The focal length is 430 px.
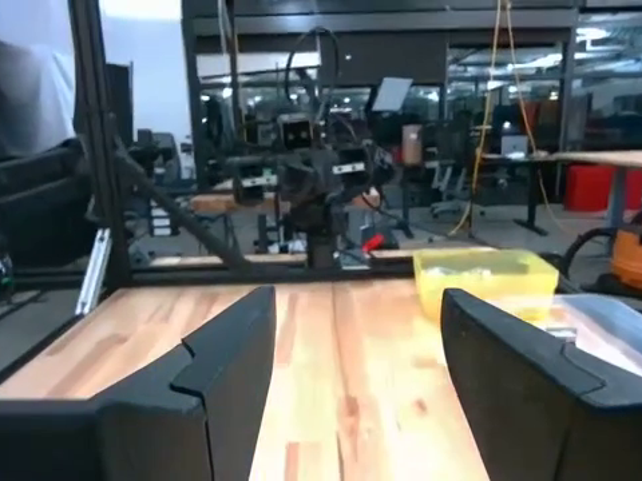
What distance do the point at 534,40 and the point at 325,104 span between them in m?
4.87

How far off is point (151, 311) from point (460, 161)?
389.3 cm

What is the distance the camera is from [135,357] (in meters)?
0.52

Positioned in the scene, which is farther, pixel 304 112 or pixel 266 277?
pixel 266 277

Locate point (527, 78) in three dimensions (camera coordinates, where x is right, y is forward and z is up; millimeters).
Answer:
(2202, 4562, 1731)

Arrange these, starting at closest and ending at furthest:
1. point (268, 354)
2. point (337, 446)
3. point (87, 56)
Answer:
point (268, 354), point (337, 446), point (87, 56)

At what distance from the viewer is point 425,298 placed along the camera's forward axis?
0.61 metres

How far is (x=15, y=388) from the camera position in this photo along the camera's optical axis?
46.7 cm

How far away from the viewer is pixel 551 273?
57.6 centimetres

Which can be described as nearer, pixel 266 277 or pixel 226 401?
pixel 226 401

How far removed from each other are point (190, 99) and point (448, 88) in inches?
102.74

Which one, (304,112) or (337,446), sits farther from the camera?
(304,112)

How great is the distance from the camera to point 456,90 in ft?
14.82

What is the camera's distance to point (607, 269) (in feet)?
10.13

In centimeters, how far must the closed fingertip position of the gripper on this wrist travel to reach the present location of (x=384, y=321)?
50.9

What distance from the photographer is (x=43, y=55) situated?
11.652 ft

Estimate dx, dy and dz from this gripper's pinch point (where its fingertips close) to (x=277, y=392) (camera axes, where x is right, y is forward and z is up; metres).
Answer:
(-0.057, 0.337, -0.137)

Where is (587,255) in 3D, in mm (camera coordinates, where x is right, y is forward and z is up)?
(2081, 3337, -120)

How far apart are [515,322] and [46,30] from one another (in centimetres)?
465.7

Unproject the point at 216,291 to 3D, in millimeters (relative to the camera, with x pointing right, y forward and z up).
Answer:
(-178, 741, -87)

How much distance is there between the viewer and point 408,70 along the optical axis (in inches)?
174.14

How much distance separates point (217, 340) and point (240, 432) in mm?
16

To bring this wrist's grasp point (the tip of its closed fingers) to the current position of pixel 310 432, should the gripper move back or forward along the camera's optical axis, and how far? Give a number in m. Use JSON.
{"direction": "forward", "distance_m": 0.275}

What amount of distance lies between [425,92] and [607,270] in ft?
8.01

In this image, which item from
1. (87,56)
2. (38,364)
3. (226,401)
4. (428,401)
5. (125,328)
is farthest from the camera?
(87,56)

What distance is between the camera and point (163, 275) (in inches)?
30.61

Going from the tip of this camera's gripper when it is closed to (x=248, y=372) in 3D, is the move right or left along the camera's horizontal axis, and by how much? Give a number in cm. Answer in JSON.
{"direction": "left", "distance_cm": 2.5}
